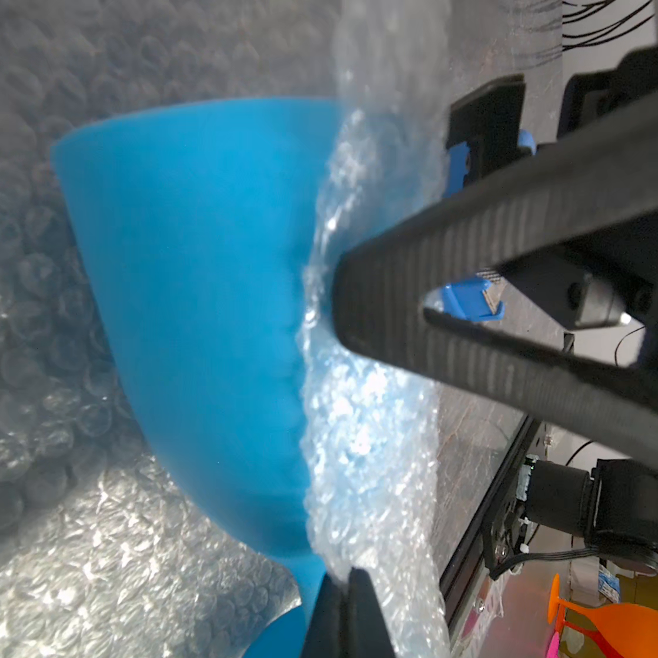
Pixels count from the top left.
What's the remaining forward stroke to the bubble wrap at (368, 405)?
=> 0.6 cm
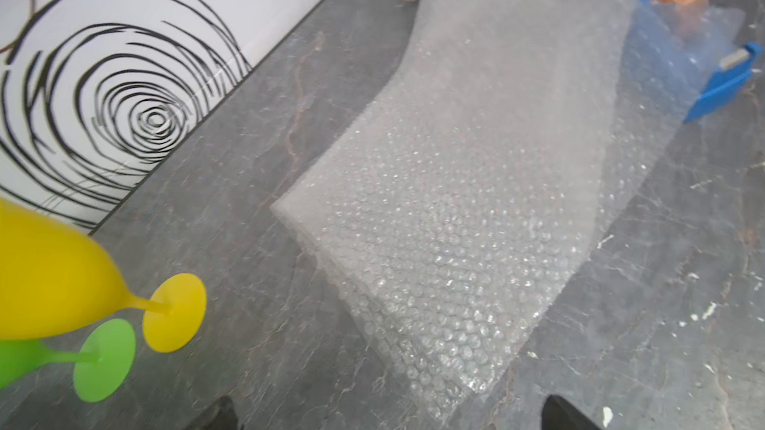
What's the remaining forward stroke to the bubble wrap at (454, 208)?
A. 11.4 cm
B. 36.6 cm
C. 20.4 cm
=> C
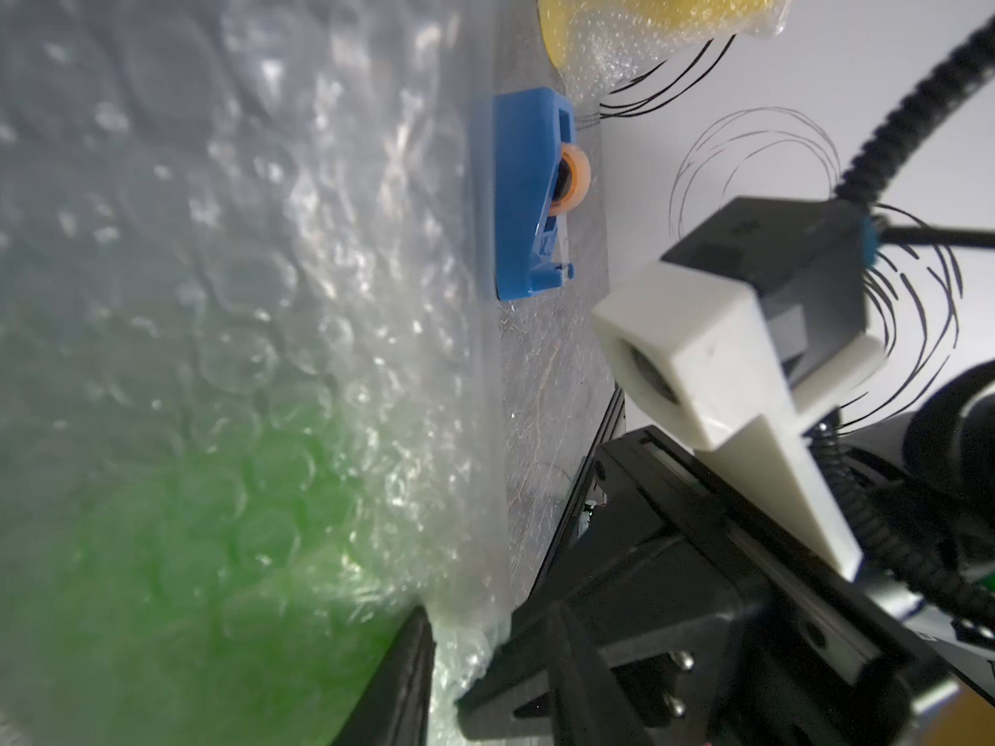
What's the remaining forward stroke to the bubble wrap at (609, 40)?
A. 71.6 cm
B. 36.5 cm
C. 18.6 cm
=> B
